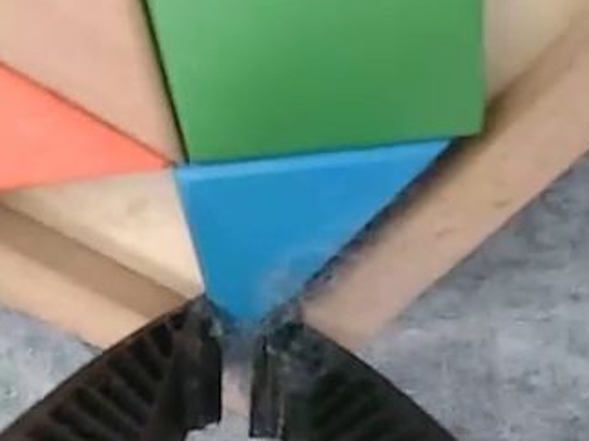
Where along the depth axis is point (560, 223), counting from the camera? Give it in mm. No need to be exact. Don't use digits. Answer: One hundred eighteen millimetres.
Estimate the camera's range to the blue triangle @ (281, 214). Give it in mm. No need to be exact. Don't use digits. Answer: One hundred fifteen millimetres.
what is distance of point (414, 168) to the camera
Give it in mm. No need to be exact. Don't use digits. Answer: One hundred nine millimetres.
